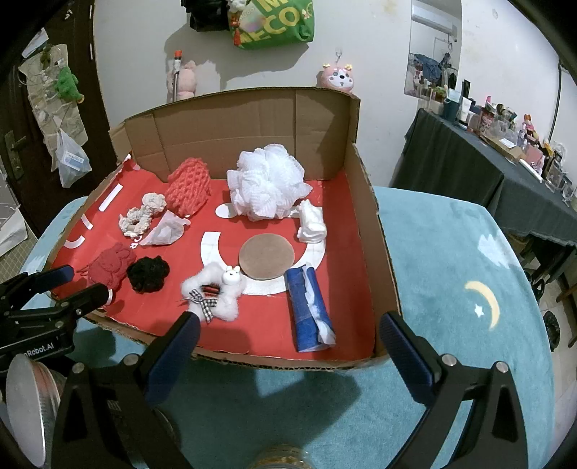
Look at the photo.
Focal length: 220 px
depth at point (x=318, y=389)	0.142m.
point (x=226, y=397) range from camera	0.137m.
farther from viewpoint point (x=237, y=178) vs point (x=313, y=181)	Point (x=313, y=181).
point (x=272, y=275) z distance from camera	0.204m.
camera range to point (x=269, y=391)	0.142m.
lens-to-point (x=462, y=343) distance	0.151m.
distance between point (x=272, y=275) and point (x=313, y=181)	0.173m.
